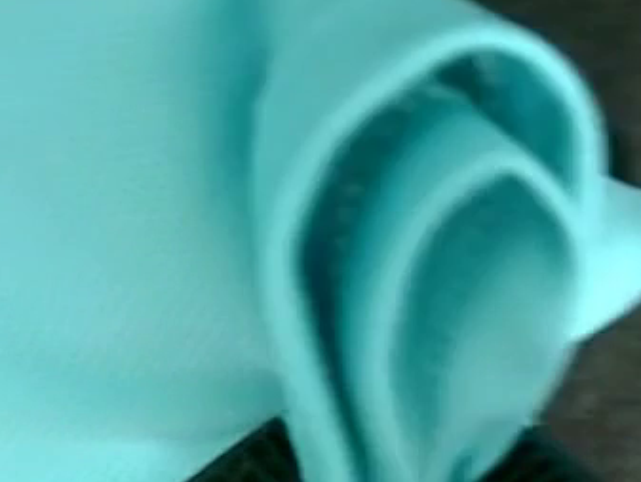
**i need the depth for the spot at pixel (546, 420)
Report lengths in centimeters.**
12.8cm

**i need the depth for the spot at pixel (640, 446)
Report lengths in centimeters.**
12.7cm

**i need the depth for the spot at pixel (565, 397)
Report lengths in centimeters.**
12.6cm

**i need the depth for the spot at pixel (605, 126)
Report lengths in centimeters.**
10.8cm

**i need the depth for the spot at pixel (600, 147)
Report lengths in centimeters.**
10.7cm

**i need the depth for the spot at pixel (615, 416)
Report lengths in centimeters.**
12.6cm

